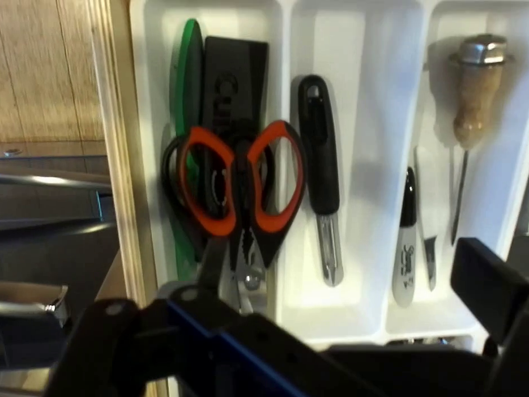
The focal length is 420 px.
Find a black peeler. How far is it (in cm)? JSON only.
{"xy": [322, 153], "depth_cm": 32.5}
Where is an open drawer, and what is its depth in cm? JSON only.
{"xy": [112, 114], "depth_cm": 23.6}
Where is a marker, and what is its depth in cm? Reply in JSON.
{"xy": [405, 261], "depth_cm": 36.6}
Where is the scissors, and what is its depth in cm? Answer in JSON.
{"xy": [273, 222], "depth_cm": 30.2}
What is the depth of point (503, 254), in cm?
34.2
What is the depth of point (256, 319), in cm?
9.6
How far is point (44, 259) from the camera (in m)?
0.607
